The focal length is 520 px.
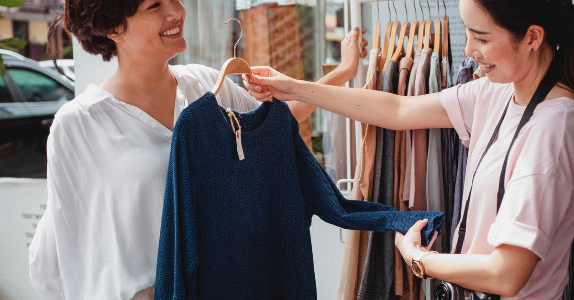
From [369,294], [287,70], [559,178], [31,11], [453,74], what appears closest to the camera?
[559,178]

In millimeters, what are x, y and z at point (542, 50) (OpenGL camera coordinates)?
(607, 235, -1234)

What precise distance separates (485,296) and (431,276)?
0.44ft

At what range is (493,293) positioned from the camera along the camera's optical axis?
1204 millimetres

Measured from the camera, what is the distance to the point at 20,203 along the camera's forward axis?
2.96 m

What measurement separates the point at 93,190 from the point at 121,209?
0.10 metres

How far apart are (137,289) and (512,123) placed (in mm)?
1062

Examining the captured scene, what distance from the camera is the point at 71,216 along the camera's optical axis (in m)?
1.43

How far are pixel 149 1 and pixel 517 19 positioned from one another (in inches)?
36.8

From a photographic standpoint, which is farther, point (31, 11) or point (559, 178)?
point (31, 11)

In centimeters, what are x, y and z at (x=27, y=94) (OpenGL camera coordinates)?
(-229, 49, -459)

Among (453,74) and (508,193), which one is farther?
(453,74)

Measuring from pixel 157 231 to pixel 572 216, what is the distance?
3.49 ft

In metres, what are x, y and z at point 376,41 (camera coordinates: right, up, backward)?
(0.31, 0.38, -1.82)

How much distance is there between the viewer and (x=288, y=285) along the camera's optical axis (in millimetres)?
1552

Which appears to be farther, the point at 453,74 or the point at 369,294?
the point at 453,74

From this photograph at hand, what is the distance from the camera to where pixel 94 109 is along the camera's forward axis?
4.65 feet

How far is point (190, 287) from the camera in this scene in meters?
1.32

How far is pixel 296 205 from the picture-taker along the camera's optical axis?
156cm

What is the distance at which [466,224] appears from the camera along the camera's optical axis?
4.59ft

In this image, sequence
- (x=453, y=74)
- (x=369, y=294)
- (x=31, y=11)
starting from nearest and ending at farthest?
(x=369, y=294) < (x=453, y=74) < (x=31, y=11)

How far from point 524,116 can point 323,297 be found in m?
1.65

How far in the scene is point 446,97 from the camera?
153cm
